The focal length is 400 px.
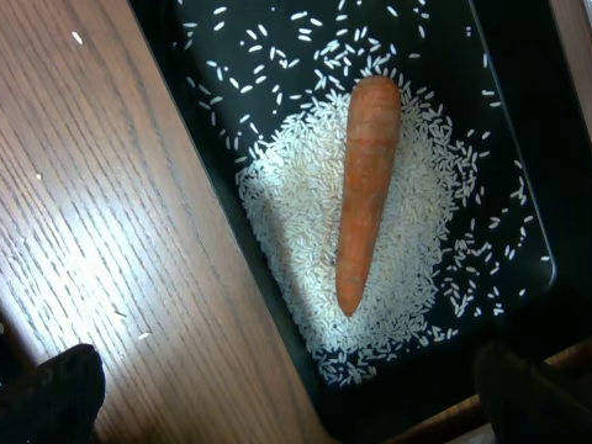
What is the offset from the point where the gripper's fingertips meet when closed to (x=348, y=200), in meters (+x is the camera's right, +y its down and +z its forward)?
(0.031, -0.045, 0.121)

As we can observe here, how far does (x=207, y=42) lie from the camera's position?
0.211 m

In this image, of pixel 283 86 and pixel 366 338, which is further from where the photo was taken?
pixel 366 338

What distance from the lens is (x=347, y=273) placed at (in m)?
0.221

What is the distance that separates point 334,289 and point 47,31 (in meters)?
0.206

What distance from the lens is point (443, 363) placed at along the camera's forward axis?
0.250m

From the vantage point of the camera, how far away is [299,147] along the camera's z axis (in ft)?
0.734

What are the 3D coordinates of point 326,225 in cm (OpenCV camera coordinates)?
(1.7, 0.2, 23.1)

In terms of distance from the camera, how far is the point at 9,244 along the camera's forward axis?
0.209m

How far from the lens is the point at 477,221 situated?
24.6 centimetres

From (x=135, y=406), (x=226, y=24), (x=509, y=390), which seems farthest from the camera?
(x=135, y=406)

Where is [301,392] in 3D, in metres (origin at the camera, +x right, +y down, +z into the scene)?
(0.003, 0.106, 0.248)

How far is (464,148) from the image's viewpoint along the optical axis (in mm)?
239

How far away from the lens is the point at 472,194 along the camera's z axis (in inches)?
9.60

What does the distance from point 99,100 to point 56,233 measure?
7.5 cm

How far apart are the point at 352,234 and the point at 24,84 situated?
0.616 ft

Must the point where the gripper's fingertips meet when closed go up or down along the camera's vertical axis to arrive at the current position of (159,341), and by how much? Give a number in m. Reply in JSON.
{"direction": "down", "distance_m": 0.035}

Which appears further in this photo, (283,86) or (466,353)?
(466,353)

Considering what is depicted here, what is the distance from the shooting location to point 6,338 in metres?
0.214

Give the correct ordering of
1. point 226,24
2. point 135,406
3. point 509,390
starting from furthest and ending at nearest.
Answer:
1. point 135,406
2. point 226,24
3. point 509,390

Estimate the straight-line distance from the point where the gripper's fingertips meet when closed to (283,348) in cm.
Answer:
15.3

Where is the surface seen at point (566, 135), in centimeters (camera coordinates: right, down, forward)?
(14.6, -4.7, 21.7)

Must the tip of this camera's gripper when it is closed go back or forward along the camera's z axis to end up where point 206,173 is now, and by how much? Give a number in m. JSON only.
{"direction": "forward", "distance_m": 0.109}

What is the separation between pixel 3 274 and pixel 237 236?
0.128 m

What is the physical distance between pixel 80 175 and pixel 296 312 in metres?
0.141

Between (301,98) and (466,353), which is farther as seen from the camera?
(466,353)
